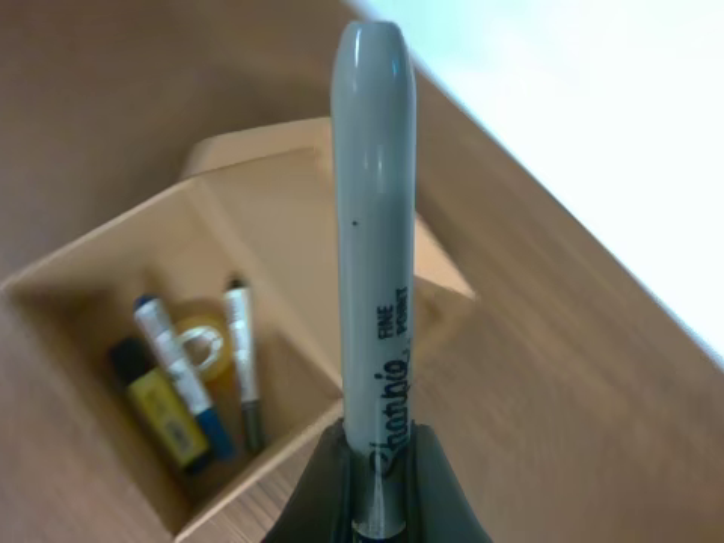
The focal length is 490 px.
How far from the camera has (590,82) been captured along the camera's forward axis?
1.301ft

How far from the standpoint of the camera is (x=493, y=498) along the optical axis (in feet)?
1.405

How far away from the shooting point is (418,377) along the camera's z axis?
0.443 m

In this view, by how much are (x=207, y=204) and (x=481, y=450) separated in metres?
0.313

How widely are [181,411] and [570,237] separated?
0.409 m

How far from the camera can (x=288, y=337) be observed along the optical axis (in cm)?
43.0

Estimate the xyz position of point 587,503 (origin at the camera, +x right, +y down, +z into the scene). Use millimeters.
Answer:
(209, 215, 443)

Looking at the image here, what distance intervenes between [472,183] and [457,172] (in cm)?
1.9

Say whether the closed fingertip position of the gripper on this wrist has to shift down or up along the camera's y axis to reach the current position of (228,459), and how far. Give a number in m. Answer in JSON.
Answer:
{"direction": "down", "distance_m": 0.115}

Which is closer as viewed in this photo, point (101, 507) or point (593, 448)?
point (101, 507)

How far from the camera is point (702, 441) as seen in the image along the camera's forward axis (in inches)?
18.90

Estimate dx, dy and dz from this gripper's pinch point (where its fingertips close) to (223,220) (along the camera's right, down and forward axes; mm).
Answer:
(-100, -70, 251)

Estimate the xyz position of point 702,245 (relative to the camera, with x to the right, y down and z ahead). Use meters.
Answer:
(0.307, -0.024, 0.426)

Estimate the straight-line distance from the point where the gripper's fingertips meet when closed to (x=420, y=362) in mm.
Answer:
358

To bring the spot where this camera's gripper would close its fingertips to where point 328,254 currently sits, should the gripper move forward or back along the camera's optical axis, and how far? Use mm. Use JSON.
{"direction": "forward", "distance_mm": 298}

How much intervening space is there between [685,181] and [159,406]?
1.523 feet

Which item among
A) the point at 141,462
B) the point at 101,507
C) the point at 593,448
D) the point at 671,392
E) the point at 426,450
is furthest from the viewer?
the point at 671,392

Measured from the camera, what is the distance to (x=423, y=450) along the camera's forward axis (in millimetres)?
79

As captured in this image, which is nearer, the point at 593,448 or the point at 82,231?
the point at 82,231

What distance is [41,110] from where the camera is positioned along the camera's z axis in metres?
0.439

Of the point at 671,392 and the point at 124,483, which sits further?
the point at 671,392

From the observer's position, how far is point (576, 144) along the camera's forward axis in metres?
0.451

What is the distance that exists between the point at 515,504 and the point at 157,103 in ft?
1.611

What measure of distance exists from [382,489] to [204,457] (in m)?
0.346

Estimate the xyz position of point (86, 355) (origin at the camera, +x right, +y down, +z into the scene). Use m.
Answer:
(-0.218, 0.066, 0.395)

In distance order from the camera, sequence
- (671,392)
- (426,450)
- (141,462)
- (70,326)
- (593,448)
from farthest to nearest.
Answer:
(671,392) → (593,448) → (70,326) → (141,462) → (426,450)

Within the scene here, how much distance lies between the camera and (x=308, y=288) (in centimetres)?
36.4
